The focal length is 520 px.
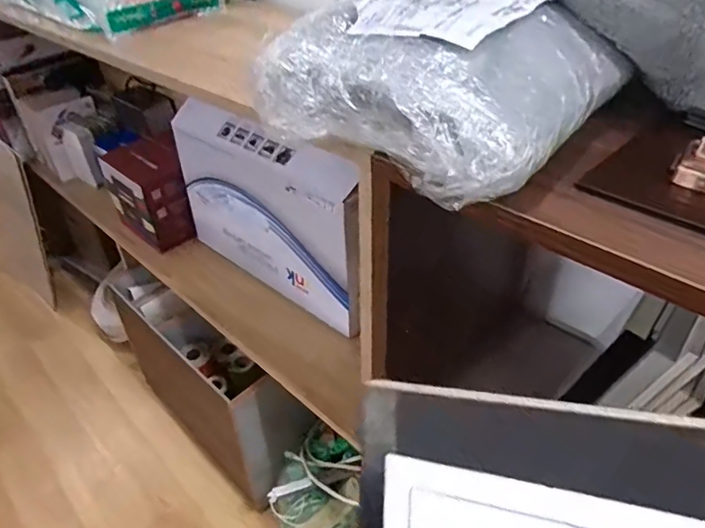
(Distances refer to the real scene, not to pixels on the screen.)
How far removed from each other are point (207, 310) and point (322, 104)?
78.4 cm

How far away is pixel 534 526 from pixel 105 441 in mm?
1335

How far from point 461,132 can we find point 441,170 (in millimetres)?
25

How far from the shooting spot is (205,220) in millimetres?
1006

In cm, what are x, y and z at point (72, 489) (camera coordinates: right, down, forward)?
(-70.5, 56.6, 126.1)

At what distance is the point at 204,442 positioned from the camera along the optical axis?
4.430 feet

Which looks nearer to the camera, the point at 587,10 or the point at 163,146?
the point at 587,10

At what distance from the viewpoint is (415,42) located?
0.339 meters

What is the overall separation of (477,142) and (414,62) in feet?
0.238

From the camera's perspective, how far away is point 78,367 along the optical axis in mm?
1448

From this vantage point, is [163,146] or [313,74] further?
[163,146]

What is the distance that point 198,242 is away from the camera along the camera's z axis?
1.062 metres

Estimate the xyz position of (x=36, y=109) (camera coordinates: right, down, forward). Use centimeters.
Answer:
(-77.5, -38.1, 119.9)

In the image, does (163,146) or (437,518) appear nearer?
(437,518)

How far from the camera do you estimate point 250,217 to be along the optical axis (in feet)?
2.803

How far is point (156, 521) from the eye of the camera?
1.285 meters

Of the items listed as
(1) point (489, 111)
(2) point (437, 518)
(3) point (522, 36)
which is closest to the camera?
(2) point (437, 518)

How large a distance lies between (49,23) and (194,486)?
43.68 inches

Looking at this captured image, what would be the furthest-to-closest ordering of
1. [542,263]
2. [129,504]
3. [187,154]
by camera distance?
[129,504] → [187,154] → [542,263]

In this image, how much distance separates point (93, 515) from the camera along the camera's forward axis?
1248mm

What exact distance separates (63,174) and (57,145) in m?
0.153

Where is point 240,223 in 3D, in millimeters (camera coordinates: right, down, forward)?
(-201, -73, 908)

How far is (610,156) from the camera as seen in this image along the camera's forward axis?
0.389 meters
